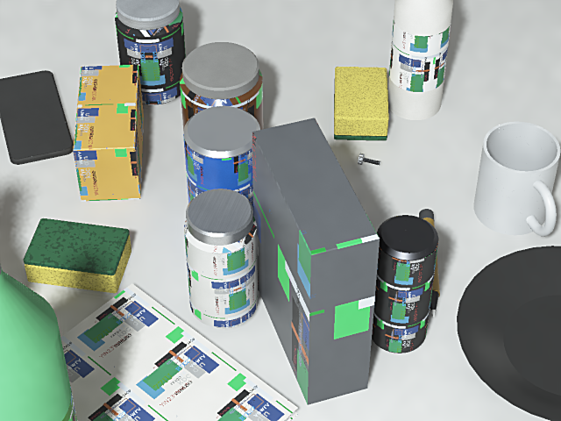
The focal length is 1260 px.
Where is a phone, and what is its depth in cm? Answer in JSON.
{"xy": [33, 118], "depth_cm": 136.5}
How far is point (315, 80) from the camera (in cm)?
142.3
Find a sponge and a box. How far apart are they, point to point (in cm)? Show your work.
Sponge: pixel (360, 103), depth ≈ 134.5 cm
Box: pixel (109, 133), depth ≈ 125.2 cm
Gap across the image ≈ 25.9 cm
Depth gap = 134.5 - 125.2 = 9.3 cm
Straight-line distance = sqrt(gap across the image^2 + depth gap^2) = sqrt(25.9^2 + 9.3^2) = 27.5 cm
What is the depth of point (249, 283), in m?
1.136
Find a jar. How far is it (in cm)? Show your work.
Pixel: (222, 258)
Edge pixels: (186, 259), (256, 257)
Size in the image = sqrt((256 - 186)^2 + (259 - 257)^2) = 70 px
Physical size ≈ 6.2 cm
Depth = focal length * physical size / size in the image = 1260 * 6.2 / 70 = 111.6 cm
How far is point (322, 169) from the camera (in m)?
1.035
